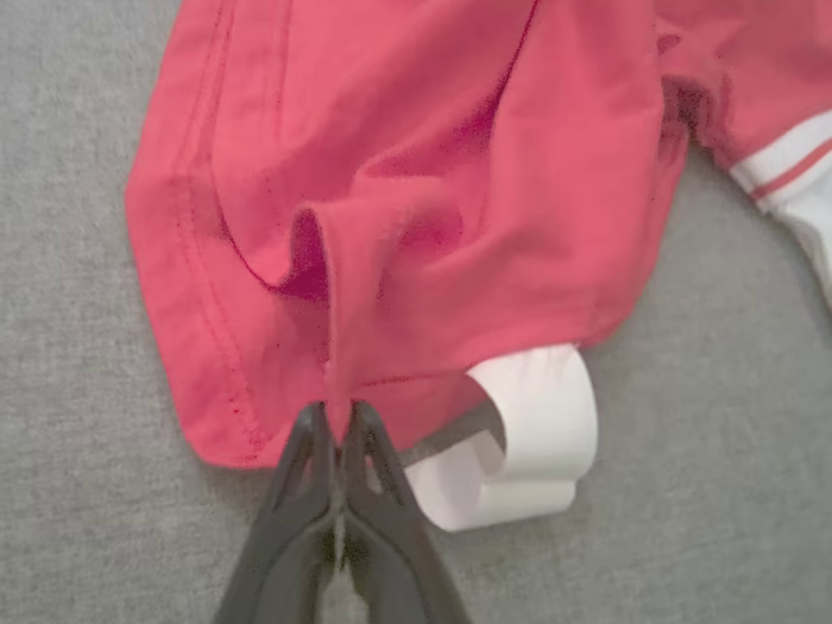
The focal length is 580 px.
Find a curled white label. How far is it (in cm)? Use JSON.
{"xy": [527, 439], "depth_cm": 11.0}
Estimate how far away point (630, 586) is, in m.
0.129
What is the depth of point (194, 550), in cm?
11.5
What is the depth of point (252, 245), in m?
0.137
